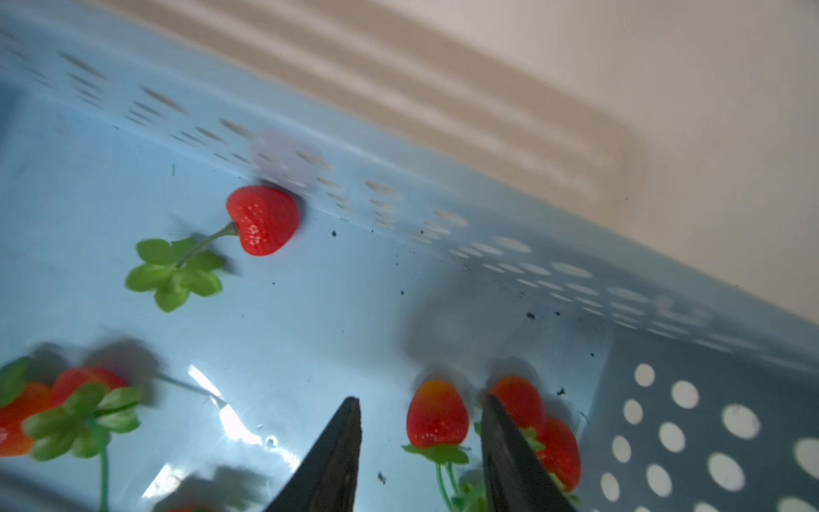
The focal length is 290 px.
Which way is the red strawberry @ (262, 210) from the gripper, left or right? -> left
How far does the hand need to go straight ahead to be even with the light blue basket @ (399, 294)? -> 45 millimetres
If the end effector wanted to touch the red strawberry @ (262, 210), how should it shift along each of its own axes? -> left 56 millimetres, up 54 millimetres, forward 38 millimetres
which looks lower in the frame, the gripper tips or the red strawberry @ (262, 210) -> the gripper tips
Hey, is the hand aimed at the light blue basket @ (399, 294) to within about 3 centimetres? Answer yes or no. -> yes
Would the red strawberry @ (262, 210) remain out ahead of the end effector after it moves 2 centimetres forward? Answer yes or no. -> yes
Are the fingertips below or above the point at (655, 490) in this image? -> above
